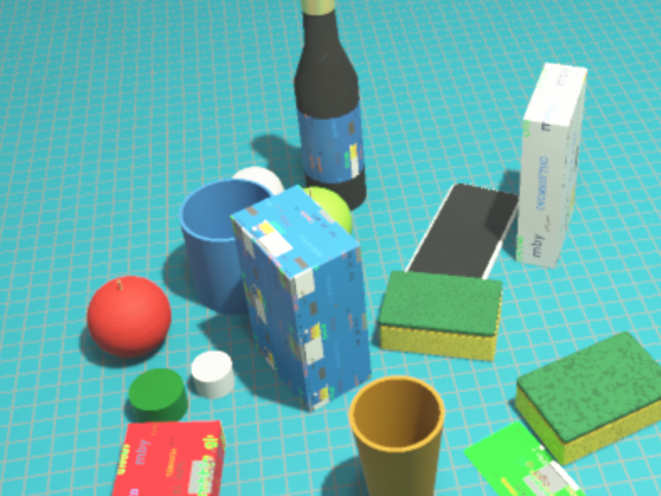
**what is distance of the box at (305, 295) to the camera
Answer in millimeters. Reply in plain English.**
The camera is separated from the box at (305, 295) by 755 mm.

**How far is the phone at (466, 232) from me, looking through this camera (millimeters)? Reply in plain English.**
The phone at (466, 232) has a depth from the camera of 971 mm.

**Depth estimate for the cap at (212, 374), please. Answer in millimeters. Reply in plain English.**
From the look of it, the cap at (212, 374) is 849 mm from the camera.

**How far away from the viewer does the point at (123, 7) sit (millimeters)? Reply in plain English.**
Relative to the camera, the point at (123, 7) sits at a depth of 1363 mm.

